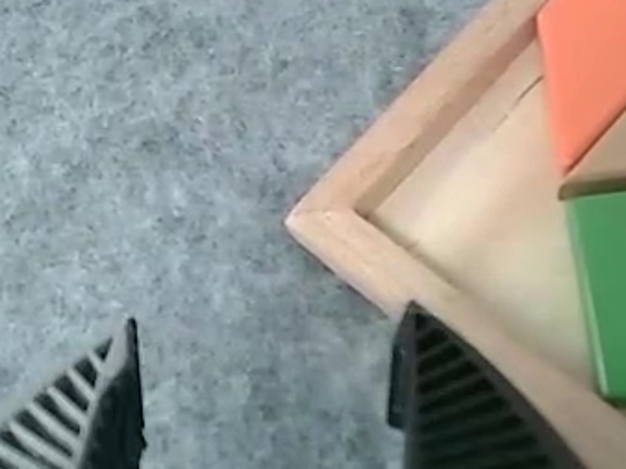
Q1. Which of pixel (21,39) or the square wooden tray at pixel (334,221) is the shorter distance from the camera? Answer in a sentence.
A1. Pretty sure it's the square wooden tray at pixel (334,221).

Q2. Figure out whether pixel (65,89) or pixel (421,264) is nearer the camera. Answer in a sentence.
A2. It looks like pixel (421,264) is nearer.

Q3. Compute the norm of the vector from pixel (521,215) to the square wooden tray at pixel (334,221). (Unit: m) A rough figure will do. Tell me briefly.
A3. roughly 0.04 metres

